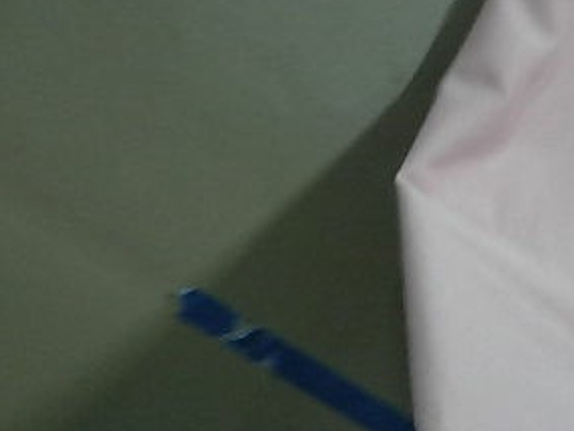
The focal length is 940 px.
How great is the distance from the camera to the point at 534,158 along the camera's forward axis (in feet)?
0.953

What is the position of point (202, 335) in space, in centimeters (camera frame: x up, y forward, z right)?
(-3.4, 28.0, -2.4)

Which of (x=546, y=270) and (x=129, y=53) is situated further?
(x=546, y=270)

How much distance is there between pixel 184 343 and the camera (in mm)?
280

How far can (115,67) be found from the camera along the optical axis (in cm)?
26.3

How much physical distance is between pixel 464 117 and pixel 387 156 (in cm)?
2.7

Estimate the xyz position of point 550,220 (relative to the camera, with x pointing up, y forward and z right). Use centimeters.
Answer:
(-0.2, 29.4, 8.4)

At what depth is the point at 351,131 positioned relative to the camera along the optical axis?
27.8 centimetres

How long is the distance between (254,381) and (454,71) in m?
0.110

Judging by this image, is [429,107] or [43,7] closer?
[43,7]

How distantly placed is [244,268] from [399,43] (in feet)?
0.266

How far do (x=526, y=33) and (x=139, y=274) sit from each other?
137 mm

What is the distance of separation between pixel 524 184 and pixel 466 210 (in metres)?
0.022

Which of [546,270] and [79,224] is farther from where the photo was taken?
[546,270]

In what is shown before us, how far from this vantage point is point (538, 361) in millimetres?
288

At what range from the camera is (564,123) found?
290 millimetres

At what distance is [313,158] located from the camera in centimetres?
27.7

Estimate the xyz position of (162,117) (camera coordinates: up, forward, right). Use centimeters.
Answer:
(2.8, 26.8, -3.5)

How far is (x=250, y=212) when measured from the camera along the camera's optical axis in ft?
0.908

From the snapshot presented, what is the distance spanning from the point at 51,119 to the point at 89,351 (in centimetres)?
6.6

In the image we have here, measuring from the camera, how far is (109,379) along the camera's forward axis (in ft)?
0.912
